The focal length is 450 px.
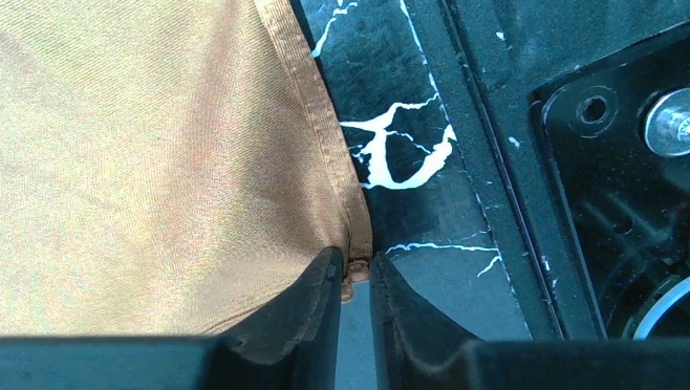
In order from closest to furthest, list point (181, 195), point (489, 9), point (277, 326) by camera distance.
point (277, 326), point (489, 9), point (181, 195)

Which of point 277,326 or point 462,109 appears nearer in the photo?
point 277,326

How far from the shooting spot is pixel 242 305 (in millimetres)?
160

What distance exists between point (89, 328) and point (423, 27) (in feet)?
0.504

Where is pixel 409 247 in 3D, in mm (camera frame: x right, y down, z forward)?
(21, 17, 148)

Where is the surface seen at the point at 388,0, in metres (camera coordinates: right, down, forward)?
(0.011, -0.051, 0.118)

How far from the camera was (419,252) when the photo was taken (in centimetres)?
14.9

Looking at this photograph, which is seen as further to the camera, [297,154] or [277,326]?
[297,154]

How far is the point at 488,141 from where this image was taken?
136 mm

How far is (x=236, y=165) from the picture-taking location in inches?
5.42

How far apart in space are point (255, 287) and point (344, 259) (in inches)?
1.30

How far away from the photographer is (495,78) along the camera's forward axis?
12.9 centimetres

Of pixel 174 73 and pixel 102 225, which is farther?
pixel 102 225

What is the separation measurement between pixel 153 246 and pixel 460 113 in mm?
107

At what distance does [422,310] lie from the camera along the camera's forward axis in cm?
9.1

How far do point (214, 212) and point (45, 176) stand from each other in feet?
0.173

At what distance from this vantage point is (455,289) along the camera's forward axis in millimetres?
155

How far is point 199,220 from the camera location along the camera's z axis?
0.480 ft

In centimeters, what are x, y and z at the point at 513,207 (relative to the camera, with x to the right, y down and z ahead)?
(5.4, 0.4, 14.4)

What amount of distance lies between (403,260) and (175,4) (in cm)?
10.1

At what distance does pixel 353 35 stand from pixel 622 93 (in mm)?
78

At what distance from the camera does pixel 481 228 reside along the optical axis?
0.145 m

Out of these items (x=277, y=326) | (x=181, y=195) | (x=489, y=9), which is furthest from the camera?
(x=181, y=195)
